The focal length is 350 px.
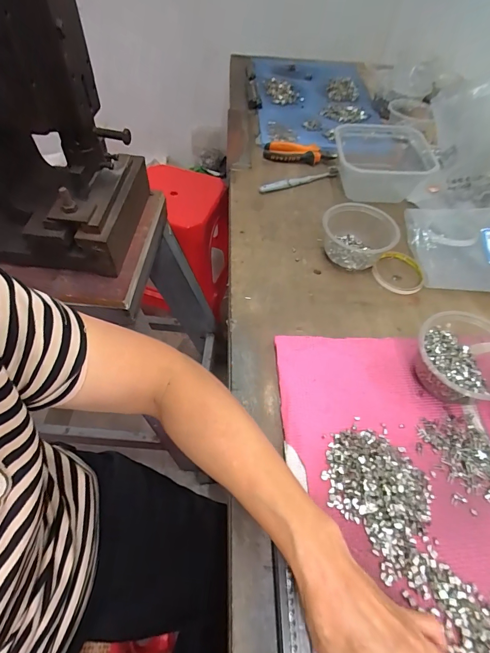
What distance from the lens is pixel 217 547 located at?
516 millimetres

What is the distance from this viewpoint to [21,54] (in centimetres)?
36.6

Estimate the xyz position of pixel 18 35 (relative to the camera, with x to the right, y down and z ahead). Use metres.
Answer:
(-0.230, -0.296, 0.356)

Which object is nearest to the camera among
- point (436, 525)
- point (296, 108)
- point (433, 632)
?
point (433, 632)

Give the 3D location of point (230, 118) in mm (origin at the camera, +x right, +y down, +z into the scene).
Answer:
(-35, -509, 858)

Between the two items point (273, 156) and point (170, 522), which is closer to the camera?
point (170, 522)

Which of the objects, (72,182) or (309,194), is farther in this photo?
(309,194)

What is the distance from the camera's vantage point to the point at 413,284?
54.5 centimetres

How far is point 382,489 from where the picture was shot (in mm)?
351

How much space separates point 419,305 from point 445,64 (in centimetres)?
81.4

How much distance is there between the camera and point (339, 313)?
1.660 ft

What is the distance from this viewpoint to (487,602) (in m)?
0.308

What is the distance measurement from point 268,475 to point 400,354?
26.9 centimetres

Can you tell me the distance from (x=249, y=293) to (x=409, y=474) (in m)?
0.303

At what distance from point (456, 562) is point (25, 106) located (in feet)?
2.179

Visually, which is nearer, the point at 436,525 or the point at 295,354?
the point at 436,525

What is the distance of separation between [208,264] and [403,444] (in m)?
0.889

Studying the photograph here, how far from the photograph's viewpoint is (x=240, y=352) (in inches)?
18.02

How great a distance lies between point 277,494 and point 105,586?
0.376 metres

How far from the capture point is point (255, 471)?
292mm

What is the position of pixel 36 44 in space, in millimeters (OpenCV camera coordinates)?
(-219, -296, 368)

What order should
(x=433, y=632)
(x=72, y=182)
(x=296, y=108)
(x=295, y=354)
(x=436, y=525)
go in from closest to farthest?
(x=433, y=632), (x=436, y=525), (x=295, y=354), (x=72, y=182), (x=296, y=108)

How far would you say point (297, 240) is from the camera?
59.2cm
